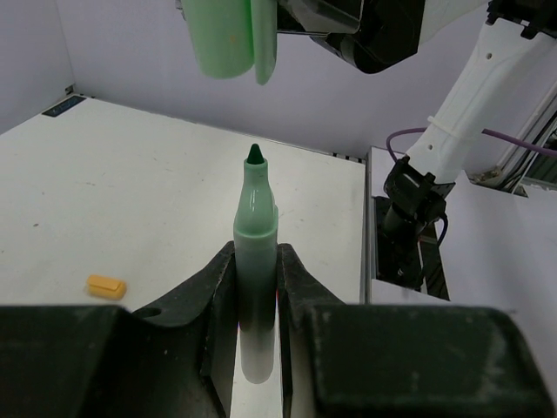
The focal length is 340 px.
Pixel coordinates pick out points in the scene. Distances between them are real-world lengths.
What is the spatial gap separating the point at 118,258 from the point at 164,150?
281mm

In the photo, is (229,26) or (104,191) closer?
(229,26)

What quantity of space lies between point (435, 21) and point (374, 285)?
346mm

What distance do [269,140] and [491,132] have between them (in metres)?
0.482

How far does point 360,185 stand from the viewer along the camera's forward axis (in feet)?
2.274

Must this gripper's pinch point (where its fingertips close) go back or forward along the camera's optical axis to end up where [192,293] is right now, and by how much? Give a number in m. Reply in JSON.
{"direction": "back", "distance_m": 0.060}

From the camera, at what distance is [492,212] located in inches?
27.23

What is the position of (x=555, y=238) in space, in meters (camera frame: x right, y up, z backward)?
(0.553, -0.051, -0.658)

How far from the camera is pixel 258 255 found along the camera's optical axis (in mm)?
116

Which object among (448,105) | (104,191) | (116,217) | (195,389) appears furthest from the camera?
(104,191)

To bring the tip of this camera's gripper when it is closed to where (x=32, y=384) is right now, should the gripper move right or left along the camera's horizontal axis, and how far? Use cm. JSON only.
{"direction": "left", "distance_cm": 1.6}

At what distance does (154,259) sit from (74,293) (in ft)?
0.345

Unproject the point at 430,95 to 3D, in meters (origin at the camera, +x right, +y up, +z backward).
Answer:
(0.327, 0.241, -0.699)

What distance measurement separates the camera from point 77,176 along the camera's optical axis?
0.587 meters

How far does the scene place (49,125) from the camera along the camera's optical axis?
2.255 feet

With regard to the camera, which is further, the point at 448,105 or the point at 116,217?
the point at 116,217

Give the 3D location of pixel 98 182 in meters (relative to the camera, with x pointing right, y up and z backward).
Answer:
(-0.298, 0.051, -0.584)

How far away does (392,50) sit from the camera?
24.0cm

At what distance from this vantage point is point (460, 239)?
24.21 inches

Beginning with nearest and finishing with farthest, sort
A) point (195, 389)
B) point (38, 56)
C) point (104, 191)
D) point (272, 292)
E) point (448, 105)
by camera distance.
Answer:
point (195, 389) → point (272, 292) → point (448, 105) → point (104, 191) → point (38, 56)

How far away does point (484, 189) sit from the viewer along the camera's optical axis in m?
0.750

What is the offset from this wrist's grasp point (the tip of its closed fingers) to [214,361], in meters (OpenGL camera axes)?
(-0.007, -0.015, 0.076)

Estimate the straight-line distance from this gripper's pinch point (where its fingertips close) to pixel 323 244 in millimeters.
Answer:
414

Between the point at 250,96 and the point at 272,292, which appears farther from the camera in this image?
the point at 250,96

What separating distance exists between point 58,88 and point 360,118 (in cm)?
71.1

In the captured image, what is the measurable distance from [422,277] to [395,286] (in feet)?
0.189

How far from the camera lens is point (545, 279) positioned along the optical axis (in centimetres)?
57.0
